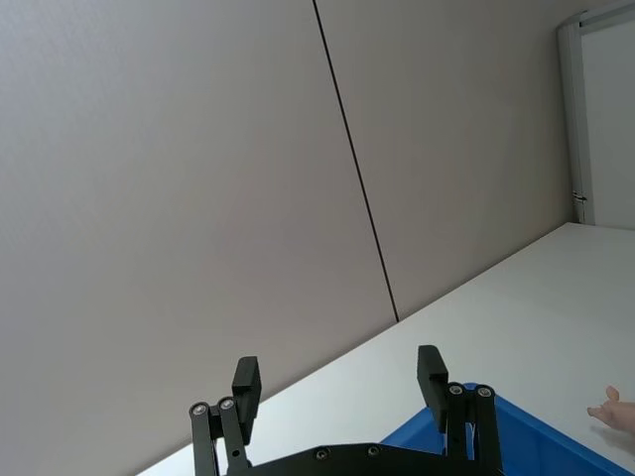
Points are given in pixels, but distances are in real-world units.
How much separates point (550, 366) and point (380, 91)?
402mm

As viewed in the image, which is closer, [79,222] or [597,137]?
[79,222]

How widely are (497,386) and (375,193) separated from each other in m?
0.288

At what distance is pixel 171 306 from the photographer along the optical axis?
465 millimetres

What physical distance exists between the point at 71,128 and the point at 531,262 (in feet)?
2.237

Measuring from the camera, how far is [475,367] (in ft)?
1.544

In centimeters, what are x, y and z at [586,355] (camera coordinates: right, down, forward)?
(30.2, 13.9, 43.7)

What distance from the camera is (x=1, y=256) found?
1.264 ft

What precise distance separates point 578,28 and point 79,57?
2.332 feet

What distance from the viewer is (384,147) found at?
55.8 cm

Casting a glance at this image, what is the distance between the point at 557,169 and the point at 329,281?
497mm

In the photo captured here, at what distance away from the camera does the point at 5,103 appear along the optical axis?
0.368m

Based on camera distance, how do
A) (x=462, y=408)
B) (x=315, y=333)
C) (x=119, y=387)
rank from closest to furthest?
(x=462, y=408) → (x=119, y=387) → (x=315, y=333)

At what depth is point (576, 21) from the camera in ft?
2.029

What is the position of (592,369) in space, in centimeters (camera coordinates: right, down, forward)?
(29.5, 14.8, 41.8)

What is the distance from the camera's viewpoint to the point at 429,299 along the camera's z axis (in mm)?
641

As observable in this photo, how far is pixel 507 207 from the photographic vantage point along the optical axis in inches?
26.99

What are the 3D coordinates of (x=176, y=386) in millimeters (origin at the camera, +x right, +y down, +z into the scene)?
(-177, 191, 482)

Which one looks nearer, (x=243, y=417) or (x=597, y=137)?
(x=243, y=417)

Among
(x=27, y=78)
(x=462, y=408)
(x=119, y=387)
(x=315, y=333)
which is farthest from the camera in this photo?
(x=315, y=333)

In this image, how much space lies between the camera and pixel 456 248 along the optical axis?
2.130 ft

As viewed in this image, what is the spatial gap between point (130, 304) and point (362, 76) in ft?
1.341

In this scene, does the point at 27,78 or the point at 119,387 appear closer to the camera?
the point at 27,78
